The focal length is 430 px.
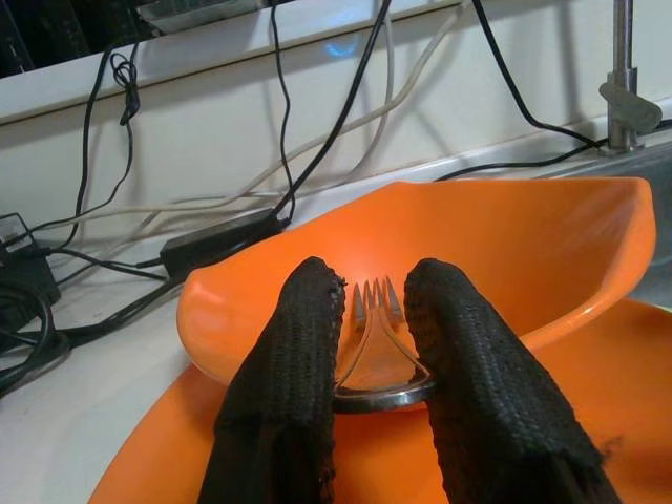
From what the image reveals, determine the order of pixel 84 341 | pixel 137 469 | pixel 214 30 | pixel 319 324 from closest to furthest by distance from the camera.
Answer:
pixel 319 324 < pixel 137 469 < pixel 84 341 < pixel 214 30

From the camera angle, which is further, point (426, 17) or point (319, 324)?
point (426, 17)

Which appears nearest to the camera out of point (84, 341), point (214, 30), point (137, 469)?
point (137, 469)

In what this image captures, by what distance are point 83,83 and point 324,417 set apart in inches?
19.83

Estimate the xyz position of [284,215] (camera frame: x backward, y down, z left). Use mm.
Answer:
(-491, -44, 64)

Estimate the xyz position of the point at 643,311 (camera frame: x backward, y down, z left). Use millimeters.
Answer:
(-177, 24, -128)

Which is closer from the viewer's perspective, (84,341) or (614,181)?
(614,181)

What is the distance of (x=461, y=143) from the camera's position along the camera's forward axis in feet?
1.703

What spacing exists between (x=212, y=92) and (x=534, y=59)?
1.241 ft

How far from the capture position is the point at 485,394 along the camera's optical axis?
0.061 meters

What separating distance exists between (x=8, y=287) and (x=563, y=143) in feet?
1.910

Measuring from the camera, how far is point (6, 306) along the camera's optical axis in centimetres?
41.1

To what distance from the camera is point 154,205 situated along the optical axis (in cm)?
50.1

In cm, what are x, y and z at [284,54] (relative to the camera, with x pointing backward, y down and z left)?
(-46.7, -22.2, 6.2)

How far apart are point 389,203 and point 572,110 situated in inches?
14.85

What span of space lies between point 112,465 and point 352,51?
44.6 cm

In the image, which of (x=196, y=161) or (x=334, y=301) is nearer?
(x=334, y=301)

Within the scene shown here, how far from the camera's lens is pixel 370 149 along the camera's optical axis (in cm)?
50.7

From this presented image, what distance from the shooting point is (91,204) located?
0.501m

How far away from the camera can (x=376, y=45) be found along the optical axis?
1.521 ft

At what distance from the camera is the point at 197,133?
48.6 centimetres

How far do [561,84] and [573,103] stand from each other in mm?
30

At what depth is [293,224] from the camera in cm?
50.8
